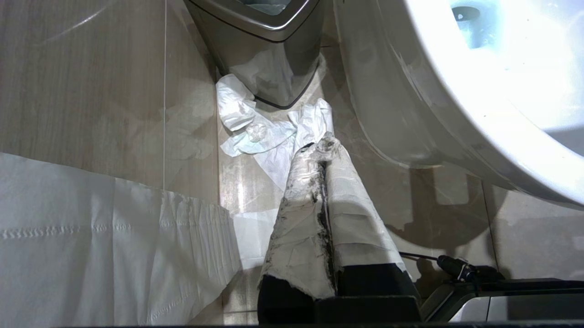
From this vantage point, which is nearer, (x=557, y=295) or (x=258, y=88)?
(x=557, y=295)

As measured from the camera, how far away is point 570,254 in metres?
0.668

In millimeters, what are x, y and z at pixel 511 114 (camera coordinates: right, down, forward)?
(155, -38, 208)

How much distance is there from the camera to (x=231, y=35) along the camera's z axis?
0.476 meters

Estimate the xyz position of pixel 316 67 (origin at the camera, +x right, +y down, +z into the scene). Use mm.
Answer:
(58, -257, 756)

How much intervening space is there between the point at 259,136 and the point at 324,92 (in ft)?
0.652

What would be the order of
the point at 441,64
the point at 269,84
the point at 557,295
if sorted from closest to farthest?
the point at 441,64 → the point at 557,295 → the point at 269,84

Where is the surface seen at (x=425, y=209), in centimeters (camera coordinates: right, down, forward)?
(30.8, 9.8, 69.2)

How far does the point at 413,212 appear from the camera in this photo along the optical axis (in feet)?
2.269

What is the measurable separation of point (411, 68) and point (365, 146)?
49.9 cm

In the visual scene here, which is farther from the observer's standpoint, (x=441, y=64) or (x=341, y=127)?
(x=341, y=127)

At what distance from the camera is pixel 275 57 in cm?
47.9

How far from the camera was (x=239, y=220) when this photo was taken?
70.1 cm

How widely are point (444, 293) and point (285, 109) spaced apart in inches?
20.05

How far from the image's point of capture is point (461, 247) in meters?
0.675

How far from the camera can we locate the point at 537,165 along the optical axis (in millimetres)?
200

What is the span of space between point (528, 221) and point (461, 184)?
0.171 meters

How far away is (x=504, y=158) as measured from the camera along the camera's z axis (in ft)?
0.674

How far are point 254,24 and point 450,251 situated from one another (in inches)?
24.63

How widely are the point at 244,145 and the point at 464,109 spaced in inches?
22.39

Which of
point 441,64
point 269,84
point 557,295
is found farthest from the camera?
point 269,84

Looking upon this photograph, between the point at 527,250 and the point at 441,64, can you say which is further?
the point at 527,250

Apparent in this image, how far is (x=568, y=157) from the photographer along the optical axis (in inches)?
8.04
